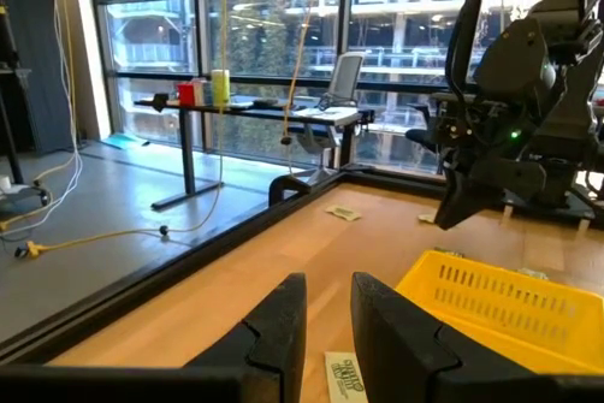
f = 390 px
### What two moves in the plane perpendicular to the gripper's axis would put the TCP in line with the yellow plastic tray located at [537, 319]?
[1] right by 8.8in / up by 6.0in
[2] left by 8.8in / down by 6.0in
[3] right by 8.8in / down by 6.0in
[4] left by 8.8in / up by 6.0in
3

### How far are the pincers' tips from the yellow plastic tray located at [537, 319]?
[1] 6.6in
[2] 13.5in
2

